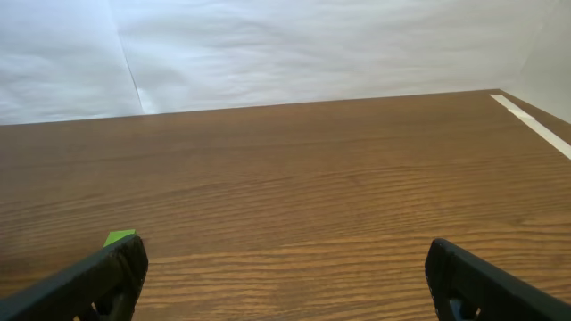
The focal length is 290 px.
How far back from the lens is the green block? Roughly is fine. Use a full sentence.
The range from the camera to the green block is 13 in.
